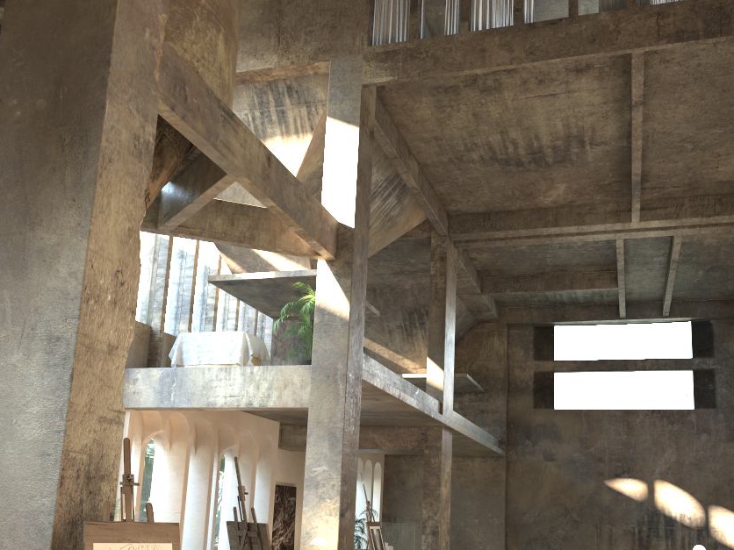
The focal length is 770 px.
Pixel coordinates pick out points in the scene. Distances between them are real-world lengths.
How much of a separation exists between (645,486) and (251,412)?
14.9m

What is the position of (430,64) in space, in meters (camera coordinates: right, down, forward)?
(1.06, -3.45, 13.21)

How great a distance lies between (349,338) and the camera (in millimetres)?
12237

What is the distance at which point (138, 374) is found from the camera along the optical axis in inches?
540

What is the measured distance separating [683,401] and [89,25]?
52.8 meters

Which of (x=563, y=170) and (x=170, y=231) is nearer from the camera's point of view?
(x=170, y=231)

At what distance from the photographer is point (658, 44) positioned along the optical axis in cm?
1202

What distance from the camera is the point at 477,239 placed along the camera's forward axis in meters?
20.6

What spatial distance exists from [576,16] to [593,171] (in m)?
5.44

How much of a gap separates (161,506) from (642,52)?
469 inches

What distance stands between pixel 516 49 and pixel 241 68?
496 centimetres

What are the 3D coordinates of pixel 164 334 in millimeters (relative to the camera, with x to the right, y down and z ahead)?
(-4073, 1212, 15620)

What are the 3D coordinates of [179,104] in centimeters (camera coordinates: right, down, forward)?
(-198, -179, 850)

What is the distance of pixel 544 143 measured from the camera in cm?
1634

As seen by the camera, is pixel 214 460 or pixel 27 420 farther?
pixel 214 460

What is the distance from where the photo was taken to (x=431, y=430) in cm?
1870

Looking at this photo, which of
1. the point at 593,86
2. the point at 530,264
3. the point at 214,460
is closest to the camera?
the point at 593,86

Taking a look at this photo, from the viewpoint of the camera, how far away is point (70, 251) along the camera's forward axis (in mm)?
5596

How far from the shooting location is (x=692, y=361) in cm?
2612

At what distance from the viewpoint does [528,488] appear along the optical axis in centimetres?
2653

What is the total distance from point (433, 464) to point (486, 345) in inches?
412

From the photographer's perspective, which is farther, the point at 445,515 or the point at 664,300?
the point at 664,300

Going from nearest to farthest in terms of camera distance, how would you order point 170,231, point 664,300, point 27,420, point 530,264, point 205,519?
point 27,420
point 170,231
point 205,519
point 530,264
point 664,300
